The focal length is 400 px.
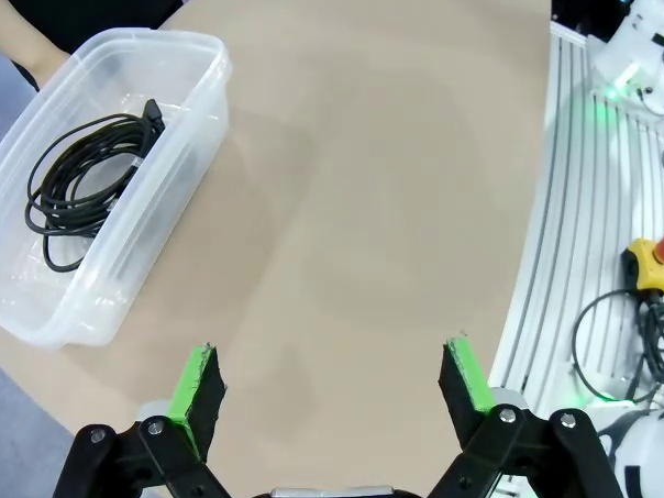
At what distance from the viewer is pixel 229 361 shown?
1.131 ft

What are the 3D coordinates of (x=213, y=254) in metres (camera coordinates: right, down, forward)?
(-0.118, 0.005, 0.385)

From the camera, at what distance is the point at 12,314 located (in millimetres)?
268

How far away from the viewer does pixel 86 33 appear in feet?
1.736

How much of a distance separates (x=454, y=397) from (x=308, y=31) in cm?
54.6

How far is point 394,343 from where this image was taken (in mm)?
352

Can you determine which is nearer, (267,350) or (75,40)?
(267,350)

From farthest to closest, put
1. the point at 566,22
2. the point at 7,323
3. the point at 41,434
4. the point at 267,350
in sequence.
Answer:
the point at 566,22
the point at 41,434
the point at 267,350
the point at 7,323

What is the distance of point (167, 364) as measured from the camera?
0.342m

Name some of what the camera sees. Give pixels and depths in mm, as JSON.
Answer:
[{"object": "red stop button", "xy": [654, 262], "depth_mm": 469}, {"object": "bin", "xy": [207, 113], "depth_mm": 349}]

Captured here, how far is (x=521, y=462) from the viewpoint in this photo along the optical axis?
0.294ft

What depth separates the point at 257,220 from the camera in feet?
1.310

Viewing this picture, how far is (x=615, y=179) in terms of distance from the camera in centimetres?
60.1

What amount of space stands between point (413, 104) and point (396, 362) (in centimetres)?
30.5

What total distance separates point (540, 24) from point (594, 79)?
253mm

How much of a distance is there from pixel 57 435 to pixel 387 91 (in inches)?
60.65

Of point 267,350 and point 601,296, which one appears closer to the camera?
point 267,350

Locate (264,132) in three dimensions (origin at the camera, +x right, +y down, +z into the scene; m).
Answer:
(-0.078, -0.135, 0.444)
